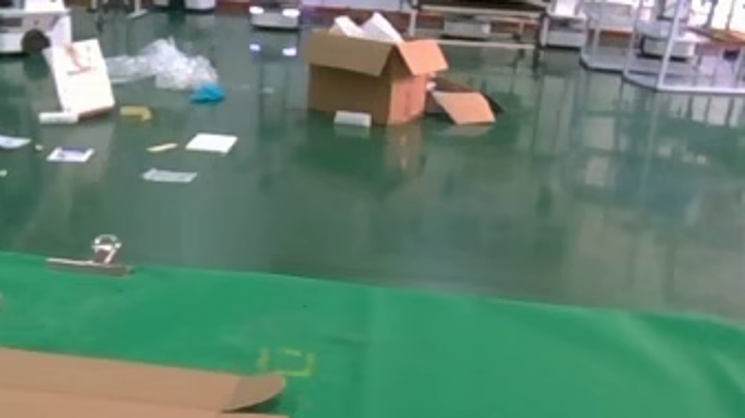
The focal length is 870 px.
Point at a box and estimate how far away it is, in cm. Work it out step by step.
Pixel: (361, 76)
Edge pixels: (310, 75), (427, 84)
Size in pixels = √((427 − 310)² + (84 − 75)²) = 117 px
True size ≈ 57.0 cm
Depth = focal length × true size ÷ size in pixels = 870 × 57.0 ÷ 117 = 423.8 cm
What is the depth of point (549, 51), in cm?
571.8
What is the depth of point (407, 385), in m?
0.614
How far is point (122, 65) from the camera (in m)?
4.683
